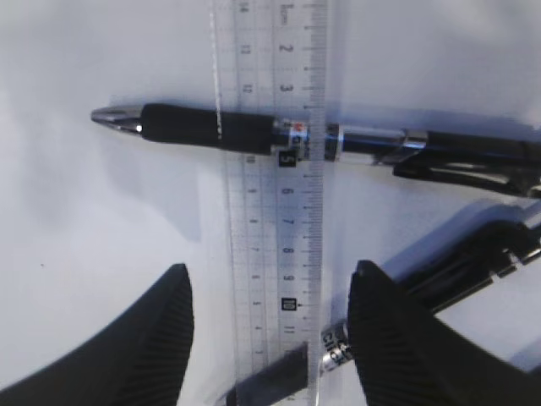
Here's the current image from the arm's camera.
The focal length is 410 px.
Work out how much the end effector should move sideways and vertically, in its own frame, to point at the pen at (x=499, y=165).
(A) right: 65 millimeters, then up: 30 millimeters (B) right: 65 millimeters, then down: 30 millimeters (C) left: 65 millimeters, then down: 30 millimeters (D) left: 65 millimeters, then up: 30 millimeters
(A) right: 65 millimeters, then up: 30 millimeters
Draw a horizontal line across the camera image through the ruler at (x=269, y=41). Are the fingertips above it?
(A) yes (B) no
(B) no
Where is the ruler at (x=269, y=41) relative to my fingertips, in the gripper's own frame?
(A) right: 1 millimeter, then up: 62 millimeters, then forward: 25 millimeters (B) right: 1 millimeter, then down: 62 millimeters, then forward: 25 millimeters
(A) right: 1 millimeter, then up: 62 millimeters, then forward: 25 millimeters
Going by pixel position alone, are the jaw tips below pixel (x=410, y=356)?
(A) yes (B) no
(B) no
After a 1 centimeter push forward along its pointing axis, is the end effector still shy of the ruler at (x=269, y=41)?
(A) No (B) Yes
(B) Yes
